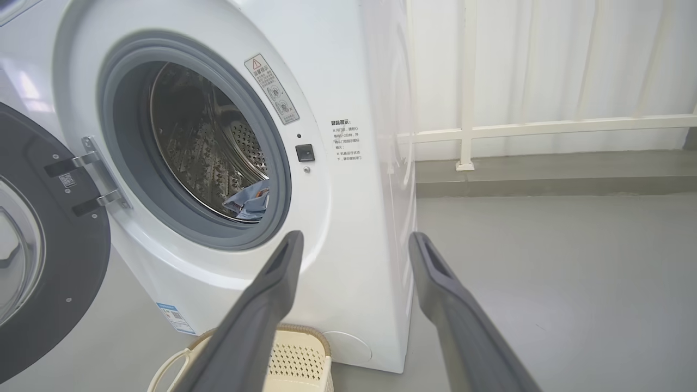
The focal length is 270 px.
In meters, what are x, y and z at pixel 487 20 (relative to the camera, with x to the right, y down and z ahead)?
(0.470, -0.585, 0.847)

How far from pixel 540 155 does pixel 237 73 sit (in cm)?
119.7

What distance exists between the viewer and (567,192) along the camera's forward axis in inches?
35.86

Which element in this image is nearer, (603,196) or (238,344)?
(238,344)

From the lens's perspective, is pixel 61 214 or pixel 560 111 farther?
pixel 560 111

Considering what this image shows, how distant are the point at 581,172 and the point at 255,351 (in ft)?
3.961

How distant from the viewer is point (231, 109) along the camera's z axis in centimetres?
66.9

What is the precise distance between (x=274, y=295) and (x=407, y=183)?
1.542 feet

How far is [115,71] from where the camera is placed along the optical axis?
34.2 centimetres

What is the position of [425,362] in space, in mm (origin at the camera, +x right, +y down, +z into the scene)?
(158, 326, 515)

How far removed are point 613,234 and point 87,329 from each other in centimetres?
156.4

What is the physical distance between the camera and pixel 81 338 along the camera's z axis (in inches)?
28.49

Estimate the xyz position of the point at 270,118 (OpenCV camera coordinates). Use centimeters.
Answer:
(-9.1, -9.6, 32.4)

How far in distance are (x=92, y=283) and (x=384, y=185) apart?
52.8 cm

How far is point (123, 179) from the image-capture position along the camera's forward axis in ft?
1.459

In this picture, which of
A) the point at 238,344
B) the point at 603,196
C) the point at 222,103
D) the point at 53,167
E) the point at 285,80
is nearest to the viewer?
the point at 238,344

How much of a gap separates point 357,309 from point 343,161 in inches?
9.75

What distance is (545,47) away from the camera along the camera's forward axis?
83.6cm

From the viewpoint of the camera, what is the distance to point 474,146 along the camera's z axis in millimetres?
1110

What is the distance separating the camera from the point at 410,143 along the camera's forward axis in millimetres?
606

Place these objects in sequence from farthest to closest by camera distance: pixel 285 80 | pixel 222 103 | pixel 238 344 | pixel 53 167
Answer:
pixel 222 103 → pixel 53 167 → pixel 285 80 → pixel 238 344

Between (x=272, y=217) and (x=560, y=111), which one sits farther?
(x=560, y=111)

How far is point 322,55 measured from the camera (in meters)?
0.255
